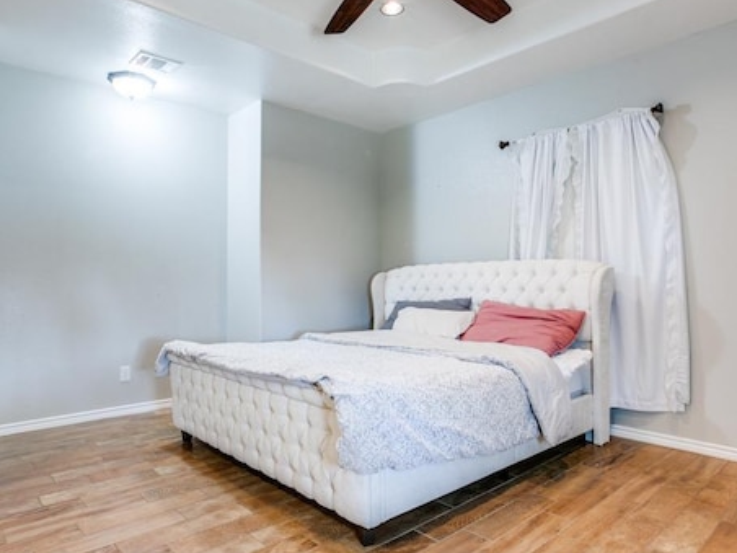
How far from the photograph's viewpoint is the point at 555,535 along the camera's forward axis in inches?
79.9

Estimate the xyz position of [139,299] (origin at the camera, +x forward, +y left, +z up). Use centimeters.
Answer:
(406, 184, -18)

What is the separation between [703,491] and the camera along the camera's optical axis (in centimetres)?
247

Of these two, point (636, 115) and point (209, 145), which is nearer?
point (636, 115)

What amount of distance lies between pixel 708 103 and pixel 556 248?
1244 millimetres

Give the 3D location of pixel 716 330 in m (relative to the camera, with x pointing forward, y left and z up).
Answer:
(3.00, -2.04, -0.32)

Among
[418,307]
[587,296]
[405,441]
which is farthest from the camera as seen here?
[418,307]

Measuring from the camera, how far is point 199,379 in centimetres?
292

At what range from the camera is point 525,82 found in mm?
3828

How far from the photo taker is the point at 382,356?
279 centimetres

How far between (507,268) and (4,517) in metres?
3.22

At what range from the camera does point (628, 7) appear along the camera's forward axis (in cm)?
282

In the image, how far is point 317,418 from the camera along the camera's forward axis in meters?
2.05

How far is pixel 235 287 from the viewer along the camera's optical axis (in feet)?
14.7

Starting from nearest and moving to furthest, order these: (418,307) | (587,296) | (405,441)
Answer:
1. (405,441)
2. (587,296)
3. (418,307)

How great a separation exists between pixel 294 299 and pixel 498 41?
2529mm

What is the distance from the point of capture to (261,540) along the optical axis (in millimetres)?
1994

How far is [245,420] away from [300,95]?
8.82 ft

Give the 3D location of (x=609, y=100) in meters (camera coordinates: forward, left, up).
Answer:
(3.47, -1.63, 1.20)

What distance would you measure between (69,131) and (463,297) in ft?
10.5

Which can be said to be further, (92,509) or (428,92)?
(428,92)

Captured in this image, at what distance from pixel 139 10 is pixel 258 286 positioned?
6.98 feet

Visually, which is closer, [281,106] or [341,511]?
[341,511]
